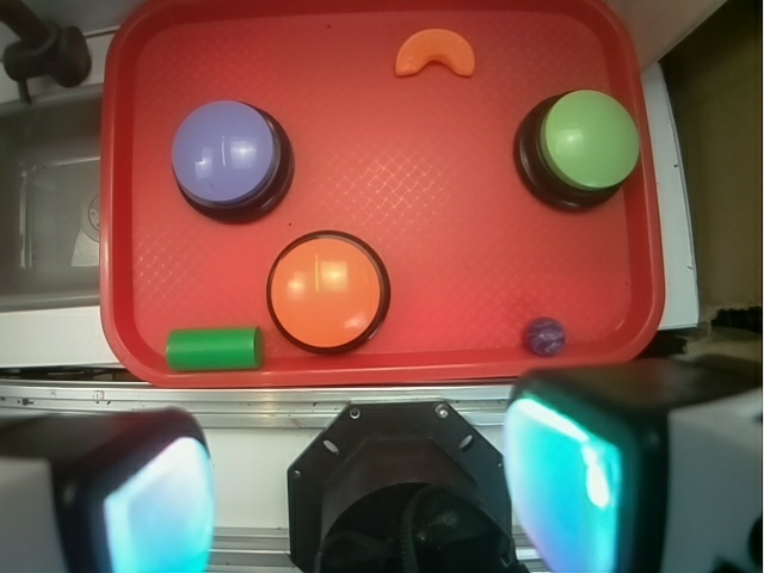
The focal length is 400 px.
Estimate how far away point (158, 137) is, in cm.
29.3
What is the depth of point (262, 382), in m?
0.280
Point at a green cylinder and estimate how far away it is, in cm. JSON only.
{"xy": [215, 347], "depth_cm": 26.7}
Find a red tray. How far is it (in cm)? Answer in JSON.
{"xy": [454, 179], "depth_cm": 29.3}
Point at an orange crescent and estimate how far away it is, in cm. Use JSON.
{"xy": [436, 54], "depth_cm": 28.9}
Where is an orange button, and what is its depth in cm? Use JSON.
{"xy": [325, 290], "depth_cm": 25.6}
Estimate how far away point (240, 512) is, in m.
0.284
